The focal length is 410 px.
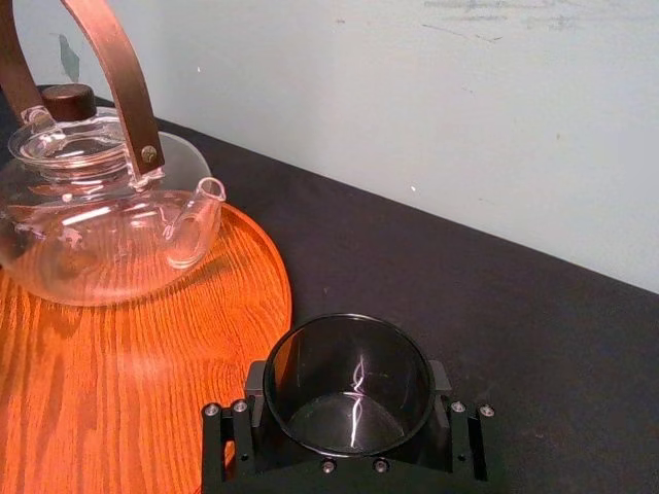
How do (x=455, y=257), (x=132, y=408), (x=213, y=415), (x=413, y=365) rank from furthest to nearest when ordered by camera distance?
(x=455, y=257), (x=132, y=408), (x=413, y=365), (x=213, y=415)

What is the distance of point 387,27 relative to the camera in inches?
12.70

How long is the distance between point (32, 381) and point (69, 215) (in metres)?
0.096

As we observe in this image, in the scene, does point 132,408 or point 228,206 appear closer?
point 132,408

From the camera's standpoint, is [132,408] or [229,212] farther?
[229,212]

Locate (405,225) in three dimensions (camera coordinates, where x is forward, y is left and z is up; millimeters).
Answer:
(359, -65, 24)

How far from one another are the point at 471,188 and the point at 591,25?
13.7 cm

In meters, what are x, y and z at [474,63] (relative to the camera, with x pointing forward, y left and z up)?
(0.297, -0.105, 0.141)

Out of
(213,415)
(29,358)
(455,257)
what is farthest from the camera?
(455,257)

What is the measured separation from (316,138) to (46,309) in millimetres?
281

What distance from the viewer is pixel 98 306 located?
273mm

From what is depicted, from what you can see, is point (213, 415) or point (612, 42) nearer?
point (213, 415)

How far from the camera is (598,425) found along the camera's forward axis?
0.207 metres

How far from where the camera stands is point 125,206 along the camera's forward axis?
242mm

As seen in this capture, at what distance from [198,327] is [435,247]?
0.193 m

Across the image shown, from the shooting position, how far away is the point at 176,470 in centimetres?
18.5

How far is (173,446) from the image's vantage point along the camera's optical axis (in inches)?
7.67

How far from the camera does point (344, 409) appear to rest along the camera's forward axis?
198 mm

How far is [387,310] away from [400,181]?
0.514 feet

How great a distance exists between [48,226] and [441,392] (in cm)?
23.5

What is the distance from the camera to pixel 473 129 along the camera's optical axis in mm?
321

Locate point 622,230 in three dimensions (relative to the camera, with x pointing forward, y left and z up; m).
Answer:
(0.290, -0.210, 0.017)

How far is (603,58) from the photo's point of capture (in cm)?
25.0
